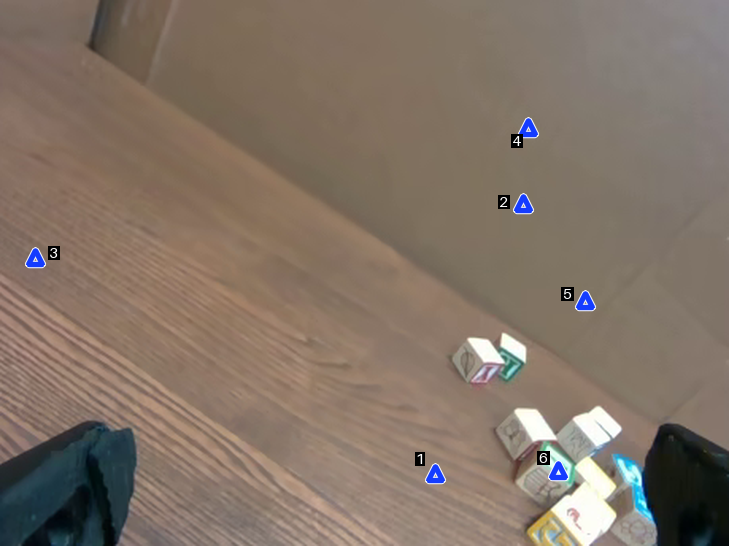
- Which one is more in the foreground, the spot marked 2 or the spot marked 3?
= spot marked 3
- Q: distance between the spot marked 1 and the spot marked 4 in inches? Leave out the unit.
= 15.1
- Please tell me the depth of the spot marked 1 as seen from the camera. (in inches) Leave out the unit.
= 14.0
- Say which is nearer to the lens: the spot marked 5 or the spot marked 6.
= spot marked 6
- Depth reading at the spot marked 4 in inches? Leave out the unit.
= 22.1
